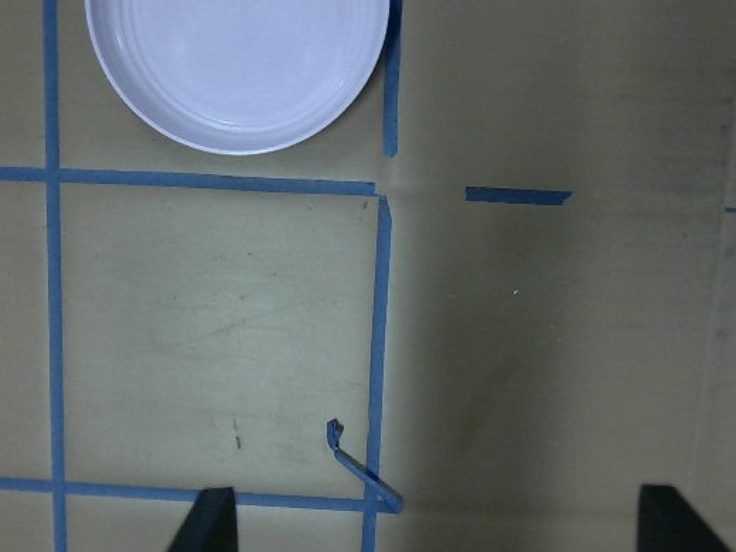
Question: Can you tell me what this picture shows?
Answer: A pale plate sits on a brownish surface marked with strips of blue tape, with two dark gripper fingers visible at the bottom edge.

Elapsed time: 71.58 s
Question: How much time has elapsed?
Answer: The elapsed time is 71.58 s.

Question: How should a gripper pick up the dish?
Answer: Pinch it gently by its rim.

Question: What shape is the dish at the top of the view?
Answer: It is round, though its top is cut off by the edge of the photo.

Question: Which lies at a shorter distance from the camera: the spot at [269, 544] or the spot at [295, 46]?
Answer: the spot at [295, 46]

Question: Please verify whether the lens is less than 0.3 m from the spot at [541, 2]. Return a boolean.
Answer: false

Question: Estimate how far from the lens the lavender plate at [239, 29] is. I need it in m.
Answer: about 0.448 m

